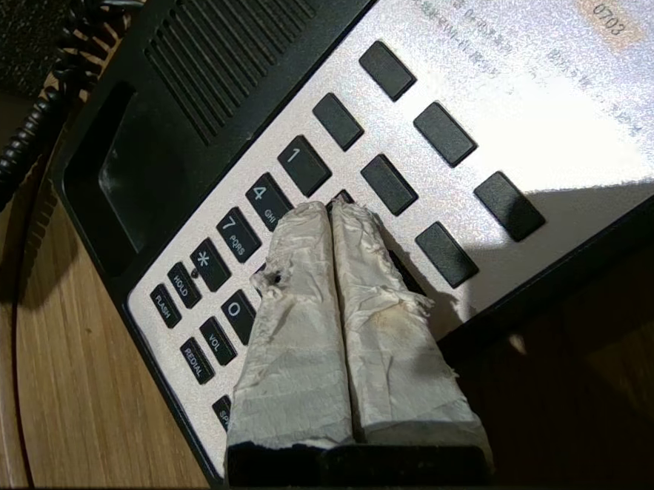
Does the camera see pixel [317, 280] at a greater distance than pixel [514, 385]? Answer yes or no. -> no
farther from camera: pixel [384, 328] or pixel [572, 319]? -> pixel [572, 319]
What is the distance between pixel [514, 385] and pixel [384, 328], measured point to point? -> 0.086 metres
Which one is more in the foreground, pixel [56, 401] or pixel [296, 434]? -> pixel [296, 434]
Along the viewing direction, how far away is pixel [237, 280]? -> 0.144 metres
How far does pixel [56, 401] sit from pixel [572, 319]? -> 0.234 metres
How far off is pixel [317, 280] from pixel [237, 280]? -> 0.059 metres
